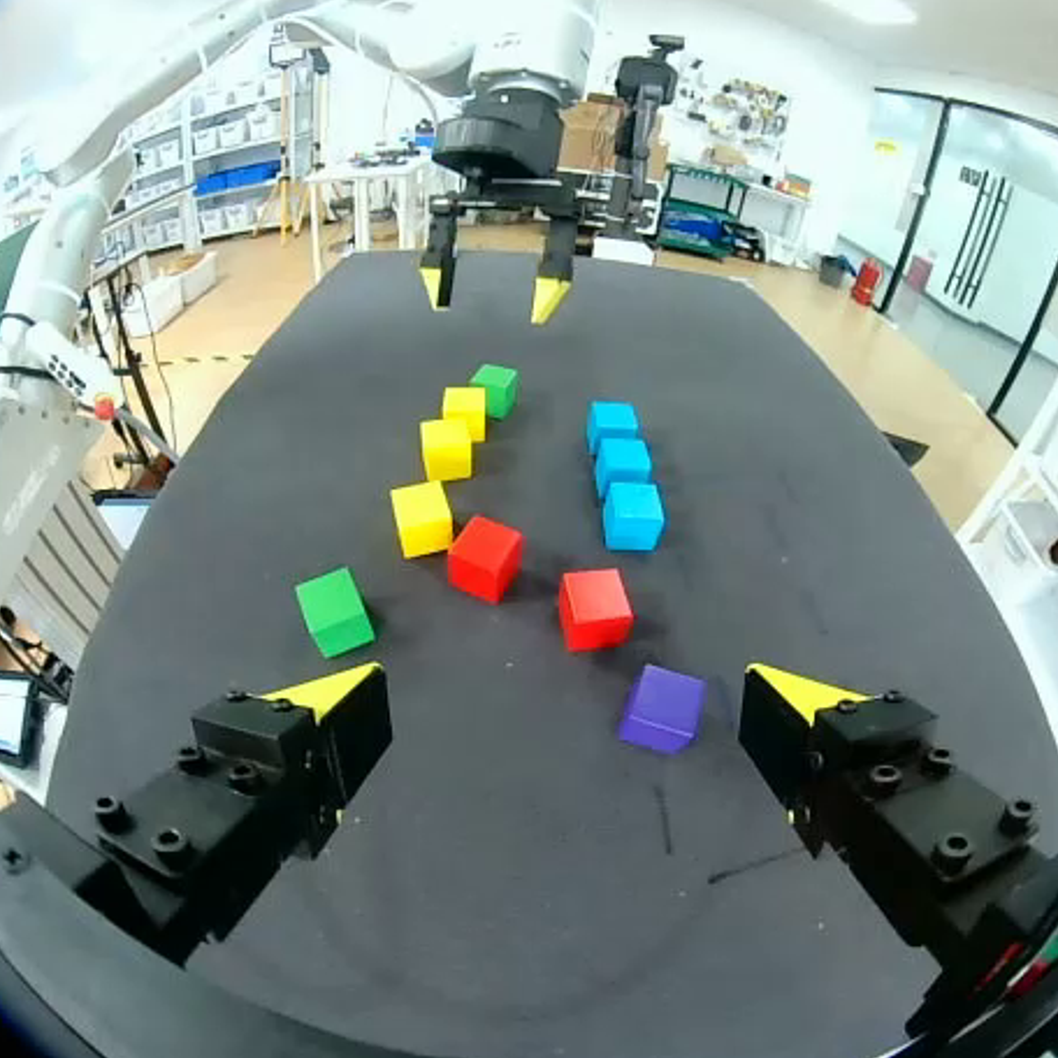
If I'm looking through this camera, how far away is the blue cube at (632, 504)? Round it. -> About 29 centimeters.
Let's figure out how wide the blue cube at (632, 504) is. Round it. -> About 3 centimeters.
How far off is the red cube at (597, 616) from whoever took this picture? Round it. -> 23 centimeters or so.
What's the camera's distance to the purple cube at (664, 708)? Round it. -> The purple cube at (664, 708) sits about 20 centimeters away.
